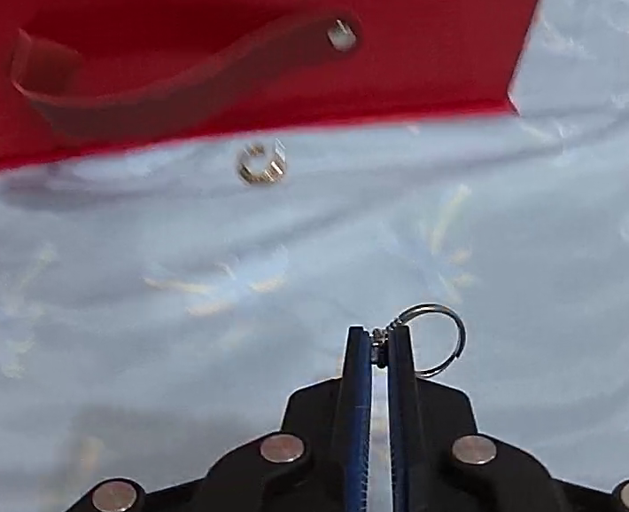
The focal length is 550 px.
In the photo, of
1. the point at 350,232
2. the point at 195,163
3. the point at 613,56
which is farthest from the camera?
the point at 613,56

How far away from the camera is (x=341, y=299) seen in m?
0.186

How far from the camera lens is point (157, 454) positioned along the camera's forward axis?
15.0cm

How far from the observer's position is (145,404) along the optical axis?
0.160 m

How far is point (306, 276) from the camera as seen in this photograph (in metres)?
0.192

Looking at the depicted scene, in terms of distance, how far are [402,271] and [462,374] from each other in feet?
0.146

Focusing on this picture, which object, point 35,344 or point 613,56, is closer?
point 35,344

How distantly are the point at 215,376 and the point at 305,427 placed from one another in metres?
0.082

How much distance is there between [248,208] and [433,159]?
0.083 meters

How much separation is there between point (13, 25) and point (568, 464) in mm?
248

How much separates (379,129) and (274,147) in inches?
1.96

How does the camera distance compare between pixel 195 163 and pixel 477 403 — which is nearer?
pixel 477 403

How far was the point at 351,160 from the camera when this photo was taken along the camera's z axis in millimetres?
230

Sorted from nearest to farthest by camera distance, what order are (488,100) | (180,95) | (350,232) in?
(180,95) < (350,232) < (488,100)

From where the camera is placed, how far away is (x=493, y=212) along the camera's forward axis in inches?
8.34

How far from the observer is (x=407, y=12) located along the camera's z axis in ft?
0.685

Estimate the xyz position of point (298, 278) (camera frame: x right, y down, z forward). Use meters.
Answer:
(-0.006, 0.008, 0.192)

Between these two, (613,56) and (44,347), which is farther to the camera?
(613,56)

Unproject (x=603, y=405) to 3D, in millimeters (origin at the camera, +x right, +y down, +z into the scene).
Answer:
(95, 52, 160)

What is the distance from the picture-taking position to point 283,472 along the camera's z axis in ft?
0.249

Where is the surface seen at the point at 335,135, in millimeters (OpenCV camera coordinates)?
(9, -54, 239)

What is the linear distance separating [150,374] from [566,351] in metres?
0.139

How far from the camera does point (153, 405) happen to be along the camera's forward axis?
0.523ft
